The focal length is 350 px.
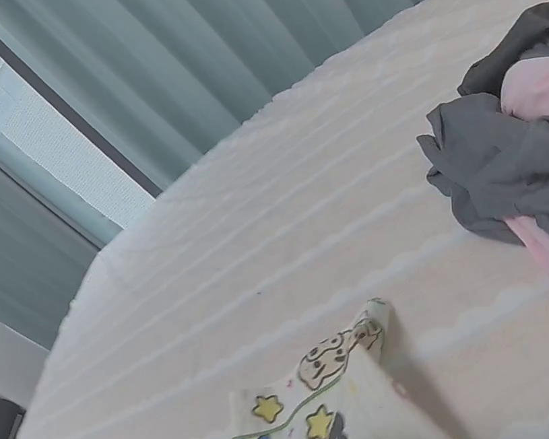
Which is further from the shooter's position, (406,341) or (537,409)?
(406,341)

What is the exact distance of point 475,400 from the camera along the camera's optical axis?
150mm

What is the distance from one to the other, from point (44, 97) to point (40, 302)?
1.272 meters

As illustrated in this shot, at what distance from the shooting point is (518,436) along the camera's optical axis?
121 mm

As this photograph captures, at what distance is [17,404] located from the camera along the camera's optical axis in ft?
5.866

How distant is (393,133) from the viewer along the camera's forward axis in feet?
1.362

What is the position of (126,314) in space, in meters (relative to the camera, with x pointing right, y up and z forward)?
(-0.292, -0.173, 0.644)

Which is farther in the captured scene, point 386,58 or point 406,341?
point 386,58

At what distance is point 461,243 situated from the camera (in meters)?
0.232

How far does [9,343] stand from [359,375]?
2.758 meters

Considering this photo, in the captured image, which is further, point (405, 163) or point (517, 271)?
point (405, 163)

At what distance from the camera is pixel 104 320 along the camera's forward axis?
72.6 centimetres

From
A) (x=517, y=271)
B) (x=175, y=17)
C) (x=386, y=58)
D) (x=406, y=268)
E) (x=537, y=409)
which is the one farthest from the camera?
(x=175, y=17)

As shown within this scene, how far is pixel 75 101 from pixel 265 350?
1537 millimetres

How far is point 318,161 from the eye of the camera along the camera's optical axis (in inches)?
19.65

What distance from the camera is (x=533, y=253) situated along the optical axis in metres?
0.173

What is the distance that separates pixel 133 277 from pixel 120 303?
0.078 m

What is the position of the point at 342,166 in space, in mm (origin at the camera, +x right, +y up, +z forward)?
(85, 68, 442)

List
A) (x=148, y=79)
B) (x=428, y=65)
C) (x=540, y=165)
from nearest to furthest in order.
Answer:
(x=540, y=165), (x=428, y=65), (x=148, y=79)

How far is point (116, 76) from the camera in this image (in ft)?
4.292

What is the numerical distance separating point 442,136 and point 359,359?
0.729ft

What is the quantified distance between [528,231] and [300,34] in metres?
1.243

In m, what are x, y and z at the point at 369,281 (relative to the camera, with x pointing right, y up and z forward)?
(0.076, -0.049, 0.271)
